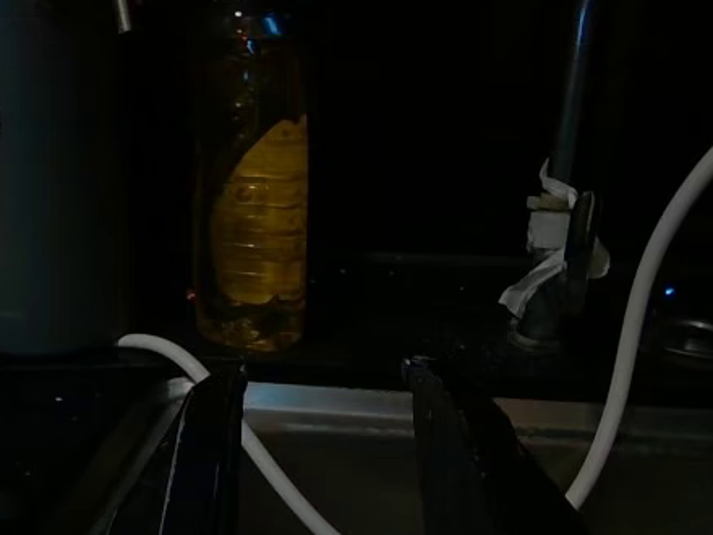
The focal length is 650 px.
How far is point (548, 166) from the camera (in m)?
0.422
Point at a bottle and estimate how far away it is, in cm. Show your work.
Location: (256, 213)
Opposite edges: (197, 166), (309, 168)
Size in pixels = sqrt((309 - 197)^2 + (168 - 166)^2) = 112 px
Physical size ≈ 7.9 cm
Distance = focal length * physical size / size in pixels = 650 * 7.9 / 112 = 45.8 cm
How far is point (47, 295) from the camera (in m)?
0.421
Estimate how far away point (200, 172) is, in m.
0.456
